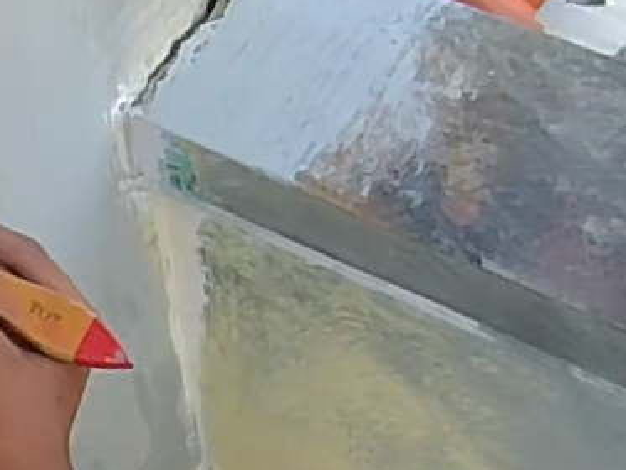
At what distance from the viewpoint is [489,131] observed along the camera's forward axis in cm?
70.3

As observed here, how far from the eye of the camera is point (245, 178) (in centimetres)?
68.4

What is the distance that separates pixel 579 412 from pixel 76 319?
0.48 meters

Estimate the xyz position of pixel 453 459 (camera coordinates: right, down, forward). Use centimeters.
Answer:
(13.1, 20.8, 95.4)

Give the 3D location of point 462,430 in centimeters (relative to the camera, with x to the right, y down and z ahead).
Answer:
(13.2, 17.2, 90.6)

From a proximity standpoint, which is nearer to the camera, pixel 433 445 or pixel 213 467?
pixel 433 445

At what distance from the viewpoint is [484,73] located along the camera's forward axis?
2.407ft

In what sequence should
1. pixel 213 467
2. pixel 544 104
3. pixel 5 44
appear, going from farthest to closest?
pixel 213 467, pixel 544 104, pixel 5 44

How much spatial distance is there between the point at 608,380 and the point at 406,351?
0.21m

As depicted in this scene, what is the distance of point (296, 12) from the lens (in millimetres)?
762

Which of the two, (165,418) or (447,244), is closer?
(447,244)

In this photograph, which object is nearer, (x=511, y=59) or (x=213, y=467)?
(x=511, y=59)

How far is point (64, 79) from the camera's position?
0.62 meters

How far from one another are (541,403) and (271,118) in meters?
0.32

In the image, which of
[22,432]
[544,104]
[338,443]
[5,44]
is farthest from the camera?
[338,443]

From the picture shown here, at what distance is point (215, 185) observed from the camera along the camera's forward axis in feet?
2.31

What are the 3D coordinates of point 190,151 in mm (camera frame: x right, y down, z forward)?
(-86, -58, 693)

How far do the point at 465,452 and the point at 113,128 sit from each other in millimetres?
456

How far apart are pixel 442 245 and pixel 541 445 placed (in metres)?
0.29

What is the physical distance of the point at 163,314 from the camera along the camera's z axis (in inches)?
37.42

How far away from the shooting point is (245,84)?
28.19 inches

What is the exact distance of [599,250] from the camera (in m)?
0.65

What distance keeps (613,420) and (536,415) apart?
0.07m
